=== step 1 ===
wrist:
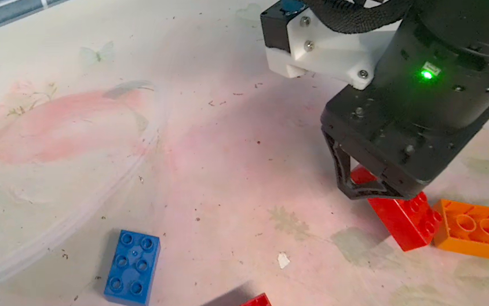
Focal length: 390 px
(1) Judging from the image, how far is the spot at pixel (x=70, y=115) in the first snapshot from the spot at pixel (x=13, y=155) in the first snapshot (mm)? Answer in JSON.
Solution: {"answer_mm": 66}
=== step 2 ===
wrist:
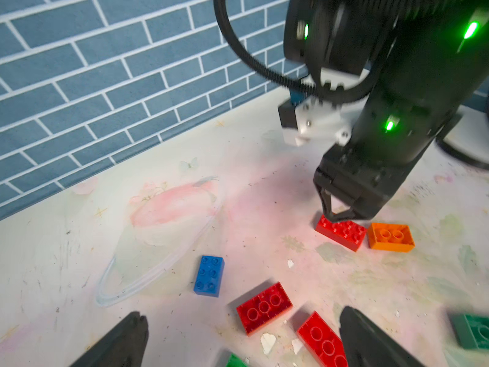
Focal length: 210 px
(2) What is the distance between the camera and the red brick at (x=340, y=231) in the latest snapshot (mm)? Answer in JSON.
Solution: {"answer_mm": 298}
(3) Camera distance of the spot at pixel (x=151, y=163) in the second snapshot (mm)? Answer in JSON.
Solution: {"answer_mm": 461}
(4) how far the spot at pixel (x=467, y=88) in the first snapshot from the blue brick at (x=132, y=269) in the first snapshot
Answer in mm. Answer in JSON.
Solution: {"answer_mm": 232}
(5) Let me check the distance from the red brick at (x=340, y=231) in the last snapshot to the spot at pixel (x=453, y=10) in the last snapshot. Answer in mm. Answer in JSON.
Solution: {"answer_mm": 246}
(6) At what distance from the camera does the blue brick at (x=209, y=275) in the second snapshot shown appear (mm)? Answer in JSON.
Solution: {"answer_mm": 276}
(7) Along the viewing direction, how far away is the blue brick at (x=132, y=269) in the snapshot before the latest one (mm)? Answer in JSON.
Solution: {"answer_mm": 290}
